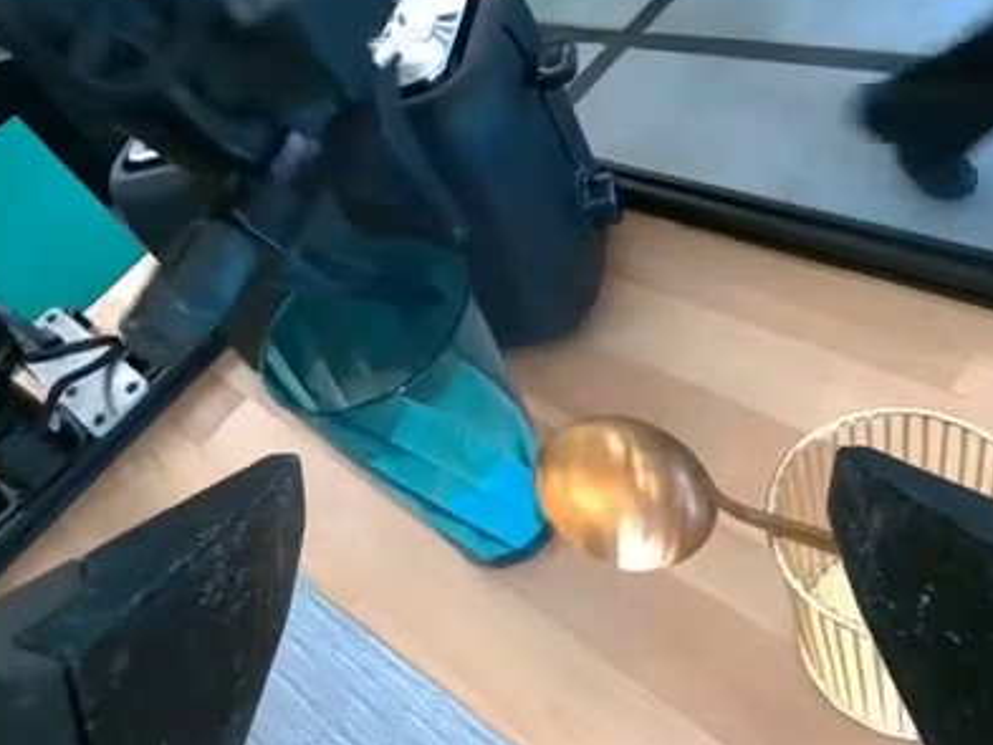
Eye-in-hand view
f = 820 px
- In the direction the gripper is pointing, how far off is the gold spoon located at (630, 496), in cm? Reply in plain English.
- The gripper's remaining advance to be level with the gold spoon located at (630, 496) is 11.1 centimetres.
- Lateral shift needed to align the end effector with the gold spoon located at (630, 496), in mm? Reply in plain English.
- The off-center distance of the gold spoon located at (630, 496) from the gripper centerline is 29 millimetres to the right.
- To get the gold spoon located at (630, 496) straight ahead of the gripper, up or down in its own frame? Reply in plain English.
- To aim directly at the gold spoon located at (630, 496), the end effector must shift, in its own frame, down.
